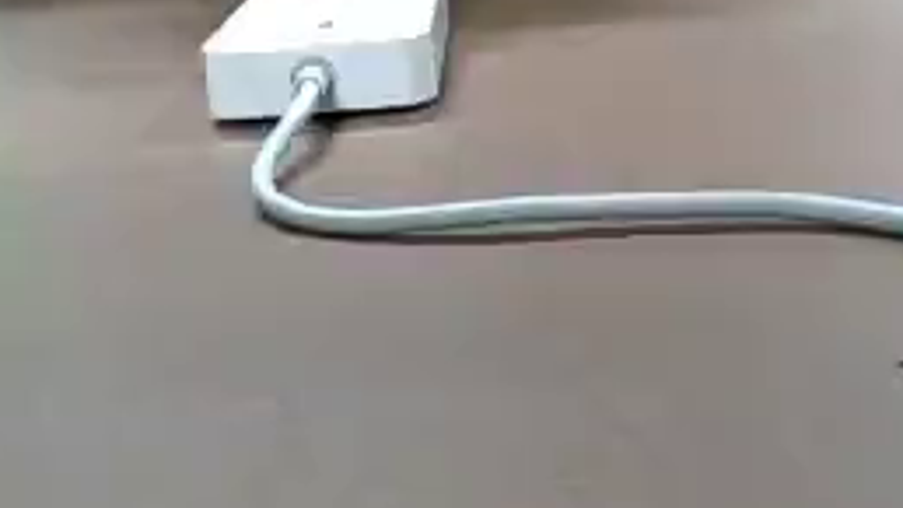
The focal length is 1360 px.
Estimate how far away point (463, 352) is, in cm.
30.8
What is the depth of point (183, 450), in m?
0.280
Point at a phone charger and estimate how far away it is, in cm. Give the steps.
Position in the image: (376, 19)
Opposite edges: (203, 50), (447, 32)
Size in the image = √((447 − 203)² + (50 − 32)²) = 245 px
Actual size ≈ 9.1 cm
Depth = focal length × actual size / size in the image = 1360 × 9.1 / 245 = 50.5 cm
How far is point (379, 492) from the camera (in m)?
0.257
